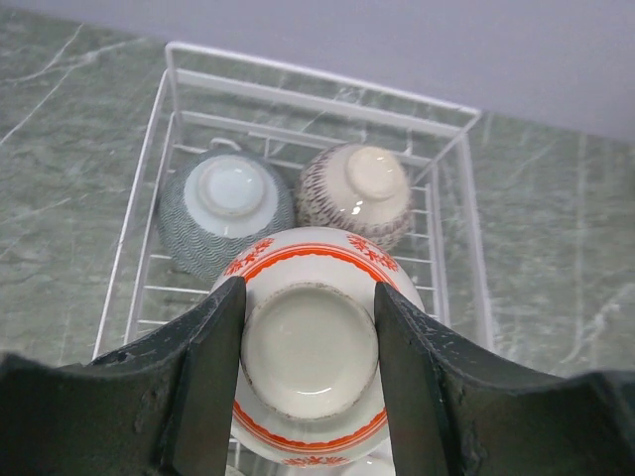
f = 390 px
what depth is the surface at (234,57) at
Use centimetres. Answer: About 28.3 centimetres from the camera.
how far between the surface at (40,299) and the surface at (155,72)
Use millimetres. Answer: Around 262 millimetres.
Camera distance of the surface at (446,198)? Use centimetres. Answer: Roughly 45.5 centimetres from the viewpoint.
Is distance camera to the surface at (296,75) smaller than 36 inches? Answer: yes
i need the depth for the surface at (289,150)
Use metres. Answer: About 0.430 metres.
